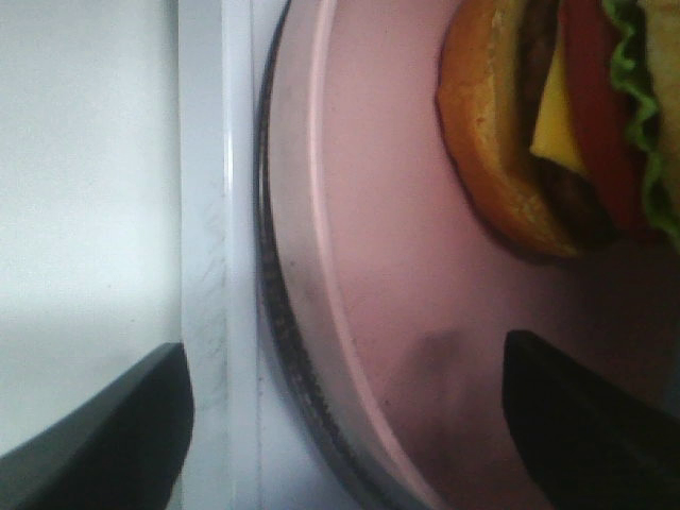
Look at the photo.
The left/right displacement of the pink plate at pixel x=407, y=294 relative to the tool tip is 2.1 cm to the right.
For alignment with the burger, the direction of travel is right.
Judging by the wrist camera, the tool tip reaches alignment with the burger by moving up.
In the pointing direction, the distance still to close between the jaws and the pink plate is 4.0 cm.
